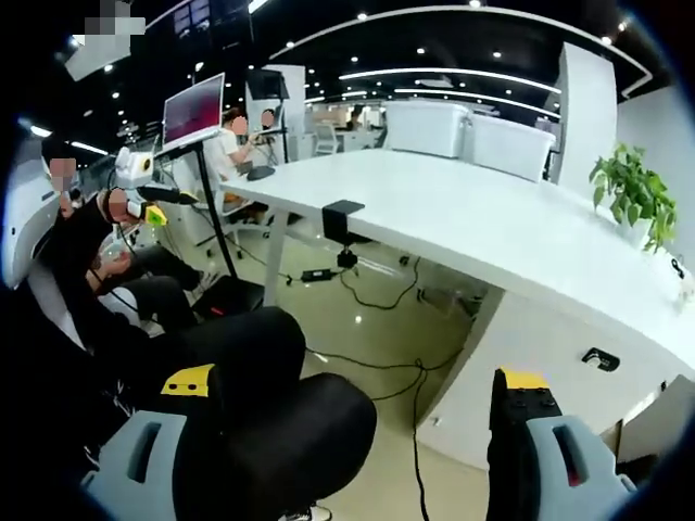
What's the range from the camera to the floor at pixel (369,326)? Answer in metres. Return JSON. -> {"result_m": 1.09}
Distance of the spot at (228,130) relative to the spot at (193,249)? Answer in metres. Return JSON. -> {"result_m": 1.10}
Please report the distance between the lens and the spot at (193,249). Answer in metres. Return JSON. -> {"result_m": 1.73}
